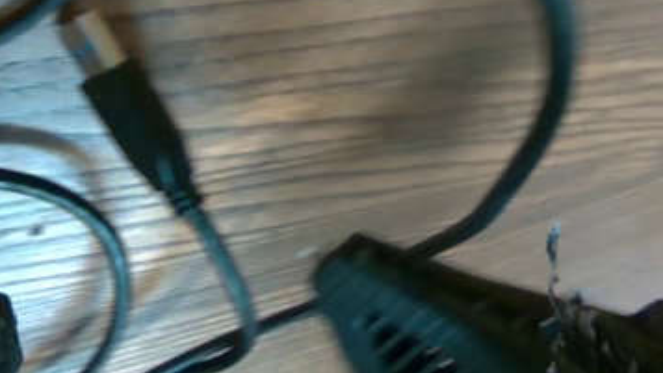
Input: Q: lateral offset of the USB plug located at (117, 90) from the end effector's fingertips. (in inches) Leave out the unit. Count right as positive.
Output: -1.5
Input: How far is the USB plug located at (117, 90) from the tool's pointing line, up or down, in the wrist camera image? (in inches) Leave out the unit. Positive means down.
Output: -0.7
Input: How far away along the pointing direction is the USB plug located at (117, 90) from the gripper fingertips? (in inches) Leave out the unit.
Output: 2.1
